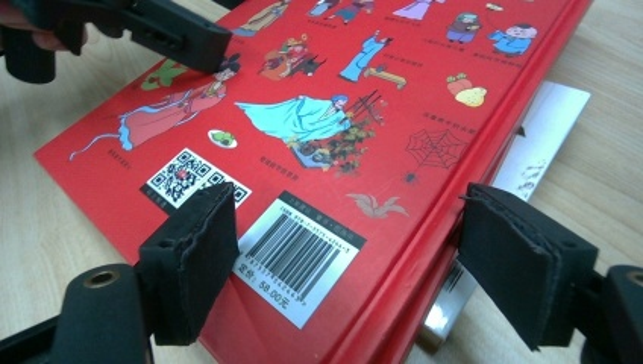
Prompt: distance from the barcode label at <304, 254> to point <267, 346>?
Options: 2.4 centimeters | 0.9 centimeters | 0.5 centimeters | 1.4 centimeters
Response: 2.4 centimeters

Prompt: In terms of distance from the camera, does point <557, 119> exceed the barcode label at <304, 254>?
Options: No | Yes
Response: Yes

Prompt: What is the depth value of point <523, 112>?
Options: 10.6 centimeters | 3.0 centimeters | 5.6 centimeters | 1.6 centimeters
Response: 10.6 centimeters

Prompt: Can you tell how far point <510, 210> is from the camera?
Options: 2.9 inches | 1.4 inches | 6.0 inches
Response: 2.9 inches

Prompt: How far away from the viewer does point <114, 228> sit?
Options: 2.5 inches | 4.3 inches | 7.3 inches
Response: 4.3 inches

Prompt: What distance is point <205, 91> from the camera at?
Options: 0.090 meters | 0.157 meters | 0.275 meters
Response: 0.157 meters

